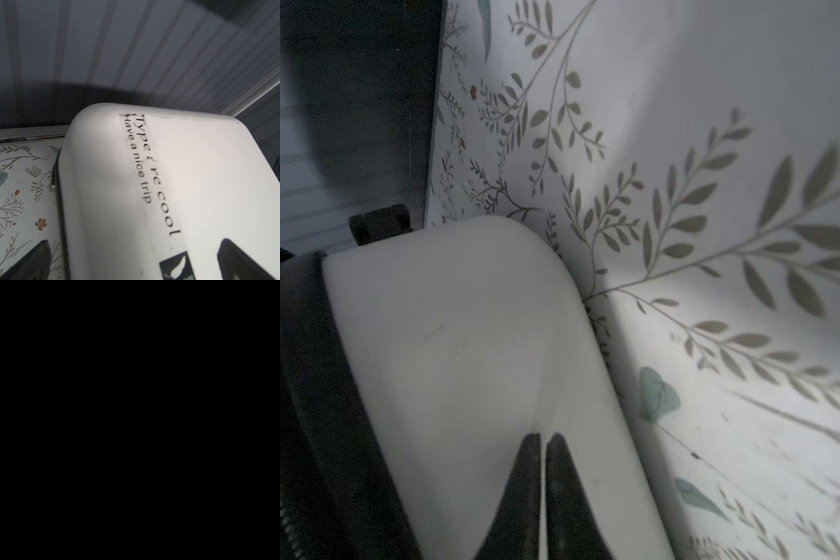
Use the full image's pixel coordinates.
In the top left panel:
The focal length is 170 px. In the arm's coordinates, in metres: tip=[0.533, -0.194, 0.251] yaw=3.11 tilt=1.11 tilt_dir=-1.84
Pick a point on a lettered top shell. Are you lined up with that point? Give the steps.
Lettered top shell: pixel (180, 171)
Where the gripper would land if lowered straight down: (120, 253)
Error right in the picture ~ 0.061 m
Error up in the picture ~ 0.069 m
Picture right, in the arm's axes = (cos(yaw), sin(yaw)) = (cos(3.11), sin(3.11)) = (-1.000, 0.032)
Picture up, in the arm's axes = (-sin(yaw), cos(yaw)) = (-0.032, -1.000)
Move = error right * picture right + error up * picture up = 0.061 * (-1.000, 0.032) + 0.069 * (-0.032, -1.000) = (-0.063, -0.067) m
Goal = tip + move = (0.533, -0.194) + (-0.063, -0.067) = (0.470, -0.261) m
Length of the move = sqrt((-0.063)**2 + (-0.067)**2) = 0.092 m
Lined up (within 0.02 m)? 0.092 >= 0.02, so no
